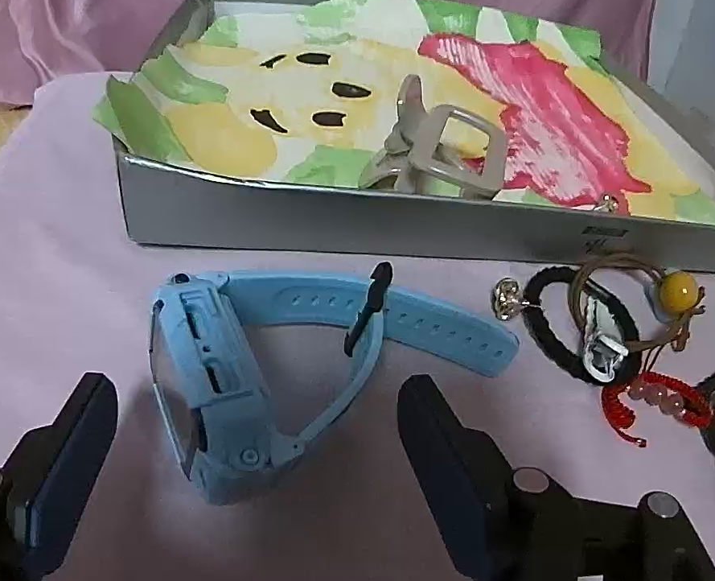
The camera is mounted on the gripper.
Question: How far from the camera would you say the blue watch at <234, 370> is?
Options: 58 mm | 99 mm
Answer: 99 mm

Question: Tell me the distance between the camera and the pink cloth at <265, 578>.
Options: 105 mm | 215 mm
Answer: 105 mm

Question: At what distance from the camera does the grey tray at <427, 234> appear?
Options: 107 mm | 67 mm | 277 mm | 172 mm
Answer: 172 mm

